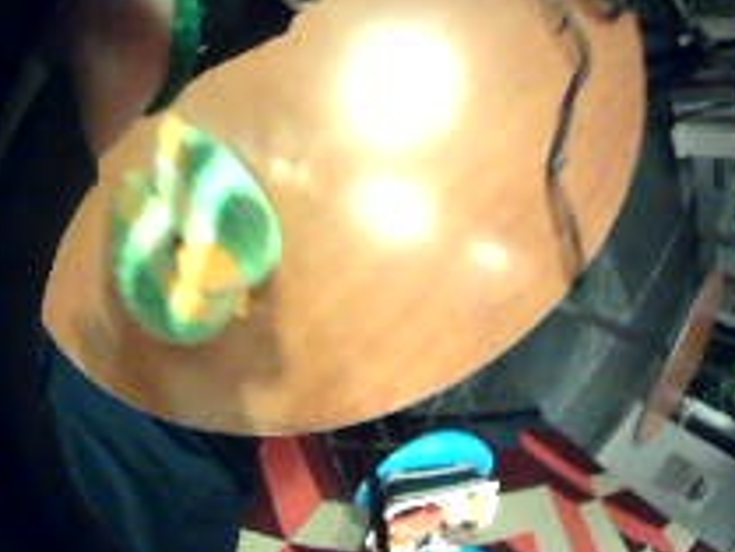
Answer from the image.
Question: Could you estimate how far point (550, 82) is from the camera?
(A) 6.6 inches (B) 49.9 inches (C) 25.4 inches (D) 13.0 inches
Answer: A

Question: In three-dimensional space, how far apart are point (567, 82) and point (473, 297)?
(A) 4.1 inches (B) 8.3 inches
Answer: B

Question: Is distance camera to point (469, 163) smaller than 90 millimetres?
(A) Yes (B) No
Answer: B

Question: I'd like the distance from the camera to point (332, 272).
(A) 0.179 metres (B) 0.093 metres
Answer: A

